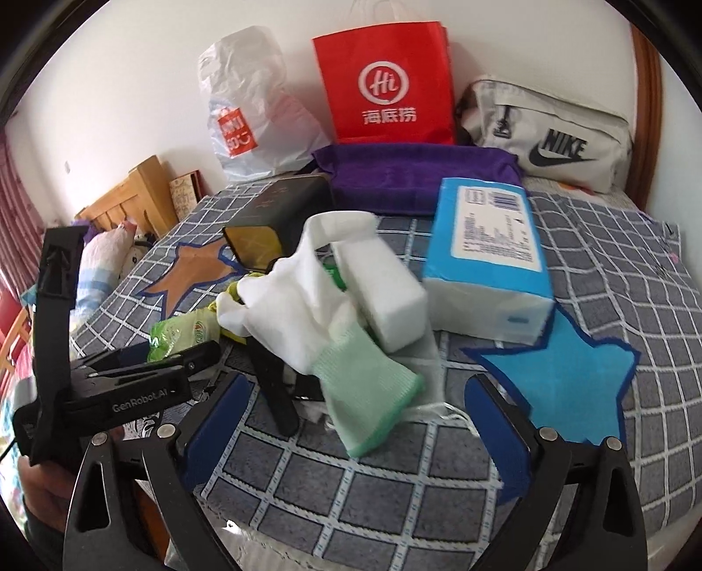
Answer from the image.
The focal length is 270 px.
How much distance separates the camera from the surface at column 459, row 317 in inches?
7.0 inches
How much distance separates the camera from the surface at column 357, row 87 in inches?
14.6 inches
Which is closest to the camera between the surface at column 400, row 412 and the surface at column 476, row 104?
the surface at column 400, row 412
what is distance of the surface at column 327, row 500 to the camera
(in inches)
5.0 inches
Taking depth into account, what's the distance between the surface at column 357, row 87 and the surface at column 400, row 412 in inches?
19.5 inches
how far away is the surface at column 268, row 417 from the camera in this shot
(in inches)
6.7 inches
